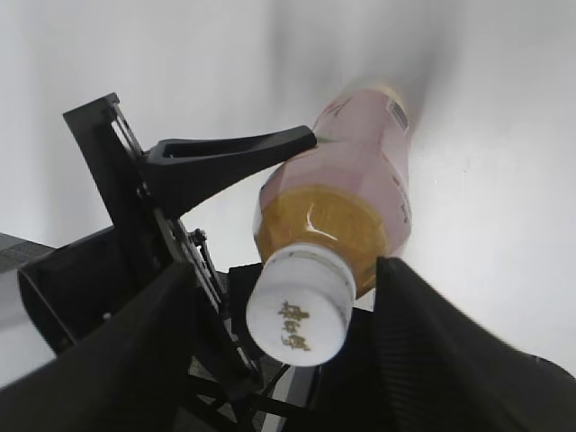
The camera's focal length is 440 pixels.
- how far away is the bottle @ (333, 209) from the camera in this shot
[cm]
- 16.1 cm
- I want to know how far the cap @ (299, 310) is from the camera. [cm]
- 12.9 cm
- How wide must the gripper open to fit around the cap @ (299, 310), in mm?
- 30 mm
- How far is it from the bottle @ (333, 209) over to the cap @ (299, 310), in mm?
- 46 mm
